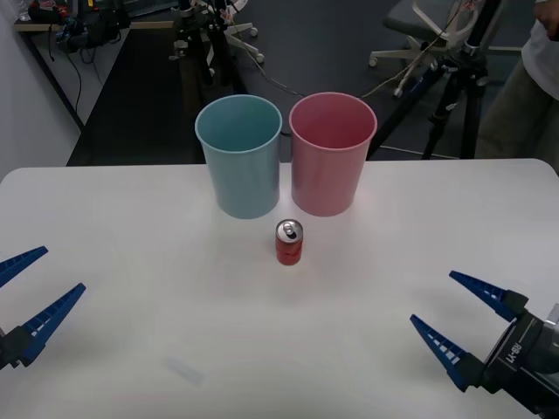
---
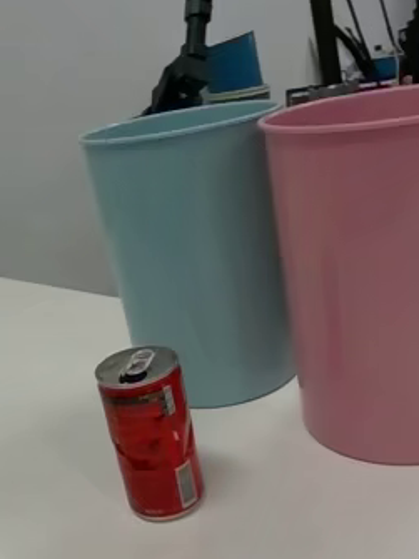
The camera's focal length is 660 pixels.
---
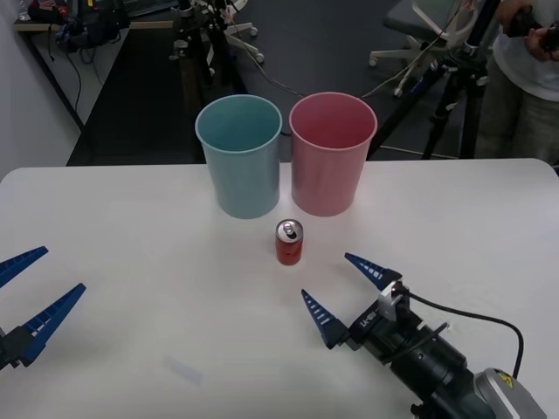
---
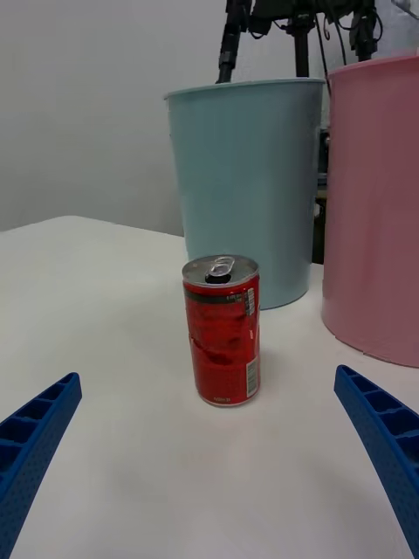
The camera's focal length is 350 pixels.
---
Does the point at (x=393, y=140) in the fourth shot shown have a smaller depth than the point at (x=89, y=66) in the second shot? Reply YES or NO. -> YES
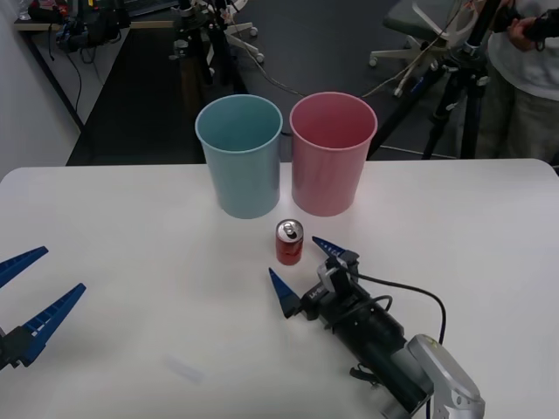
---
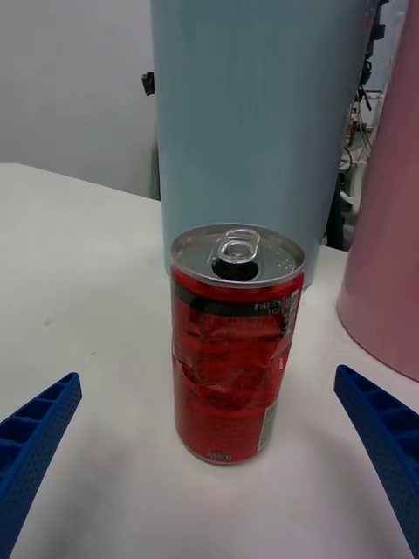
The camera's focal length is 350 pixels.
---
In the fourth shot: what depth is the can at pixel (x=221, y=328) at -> 22.2cm
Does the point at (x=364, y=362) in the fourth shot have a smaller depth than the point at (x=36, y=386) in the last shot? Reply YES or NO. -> NO
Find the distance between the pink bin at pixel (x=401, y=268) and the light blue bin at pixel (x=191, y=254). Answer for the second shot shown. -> 16.9cm
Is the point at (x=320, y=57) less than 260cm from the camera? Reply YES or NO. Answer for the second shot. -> YES
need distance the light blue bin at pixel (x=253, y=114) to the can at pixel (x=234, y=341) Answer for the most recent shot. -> 15.4cm
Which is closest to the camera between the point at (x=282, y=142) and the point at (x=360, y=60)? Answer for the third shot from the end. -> The point at (x=282, y=142)
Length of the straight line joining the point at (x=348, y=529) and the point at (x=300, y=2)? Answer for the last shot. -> 25.5cm
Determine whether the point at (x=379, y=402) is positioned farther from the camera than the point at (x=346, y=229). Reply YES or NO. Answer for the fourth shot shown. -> NO
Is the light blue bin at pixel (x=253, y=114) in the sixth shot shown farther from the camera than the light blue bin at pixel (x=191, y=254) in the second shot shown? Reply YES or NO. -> NO
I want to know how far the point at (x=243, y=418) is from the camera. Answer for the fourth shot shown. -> 24.4cm
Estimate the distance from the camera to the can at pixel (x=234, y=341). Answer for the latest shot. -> 12.3cm
